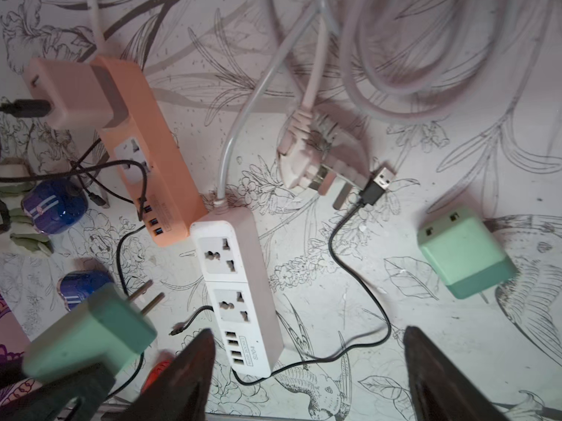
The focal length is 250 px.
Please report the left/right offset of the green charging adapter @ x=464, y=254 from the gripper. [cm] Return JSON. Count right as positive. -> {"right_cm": 9.9}
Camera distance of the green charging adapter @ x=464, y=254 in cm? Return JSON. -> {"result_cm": 16.1}
